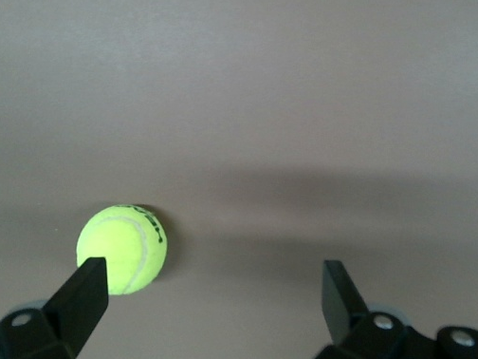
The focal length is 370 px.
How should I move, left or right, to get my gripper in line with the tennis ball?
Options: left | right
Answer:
left
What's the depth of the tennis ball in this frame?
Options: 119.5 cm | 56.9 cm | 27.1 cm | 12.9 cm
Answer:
27.1 cm
